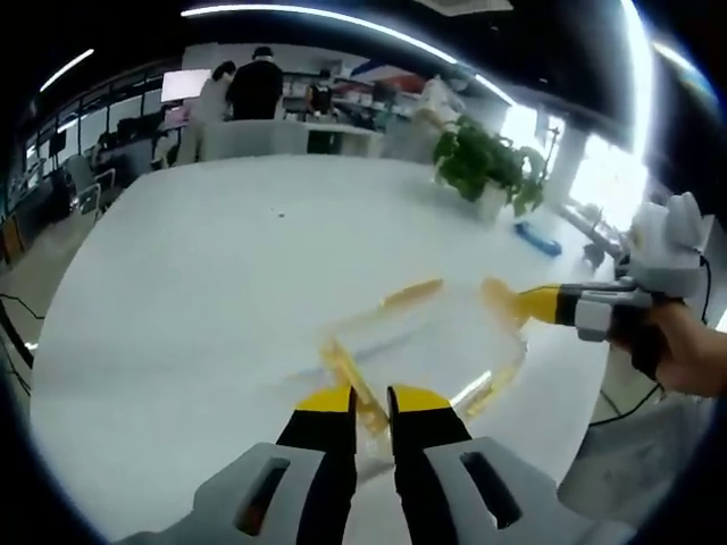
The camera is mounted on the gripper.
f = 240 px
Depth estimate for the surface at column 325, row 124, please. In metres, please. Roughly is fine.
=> 2.54 m
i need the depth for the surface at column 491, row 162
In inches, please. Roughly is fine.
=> 21 in
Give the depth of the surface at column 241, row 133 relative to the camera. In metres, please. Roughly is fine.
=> 0.72 m
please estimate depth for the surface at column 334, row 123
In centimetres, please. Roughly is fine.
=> 277 cm
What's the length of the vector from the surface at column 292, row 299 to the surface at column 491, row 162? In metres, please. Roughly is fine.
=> 0.59 m
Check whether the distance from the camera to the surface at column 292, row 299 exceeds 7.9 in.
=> yes
